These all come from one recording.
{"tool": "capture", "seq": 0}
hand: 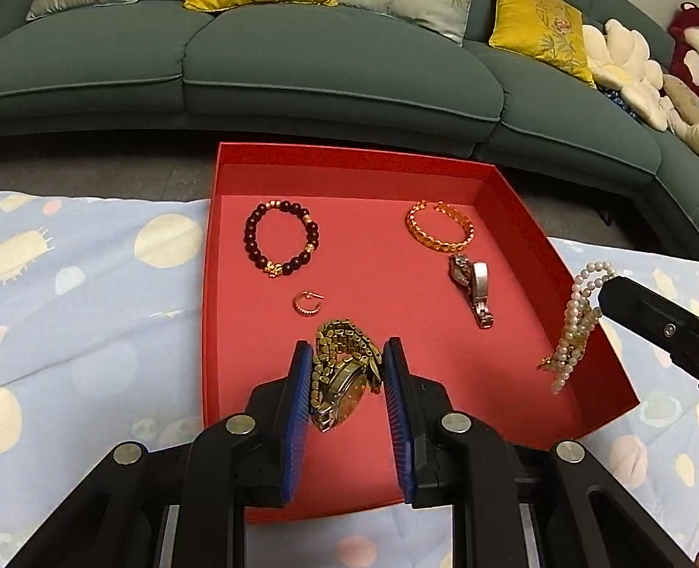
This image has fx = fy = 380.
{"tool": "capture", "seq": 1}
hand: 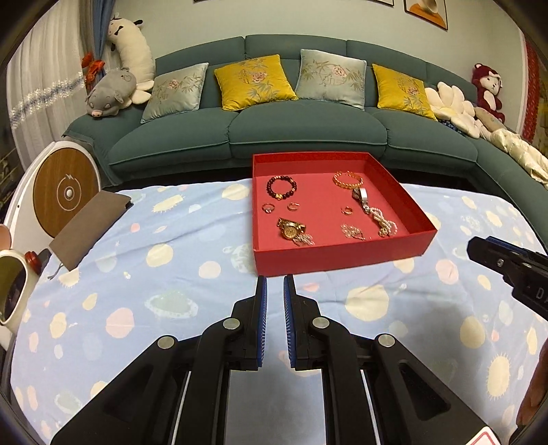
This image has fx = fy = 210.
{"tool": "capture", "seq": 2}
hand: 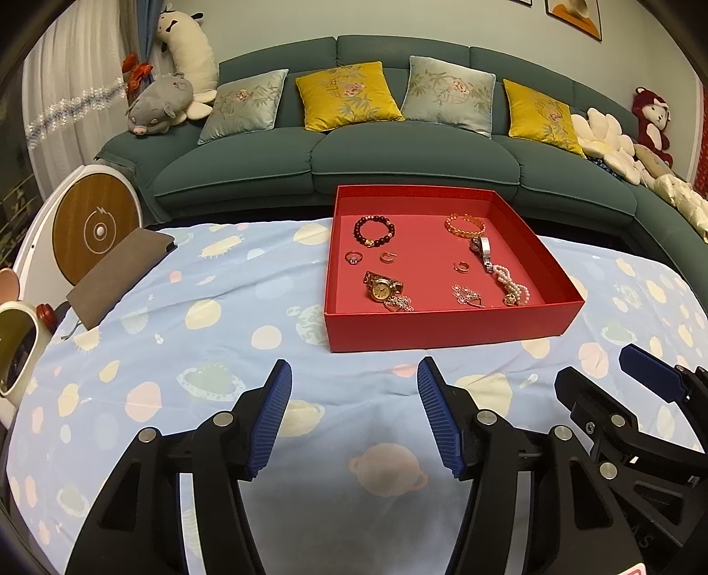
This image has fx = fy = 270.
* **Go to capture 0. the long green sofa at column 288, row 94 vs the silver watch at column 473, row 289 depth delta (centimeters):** 40
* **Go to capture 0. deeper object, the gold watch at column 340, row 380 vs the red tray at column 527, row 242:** red tray
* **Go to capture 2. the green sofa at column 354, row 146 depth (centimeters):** 79
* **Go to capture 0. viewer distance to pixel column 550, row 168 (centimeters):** 88
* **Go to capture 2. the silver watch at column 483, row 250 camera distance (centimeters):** 30
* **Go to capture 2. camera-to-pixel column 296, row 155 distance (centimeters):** 80
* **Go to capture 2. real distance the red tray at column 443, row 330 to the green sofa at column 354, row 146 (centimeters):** 78
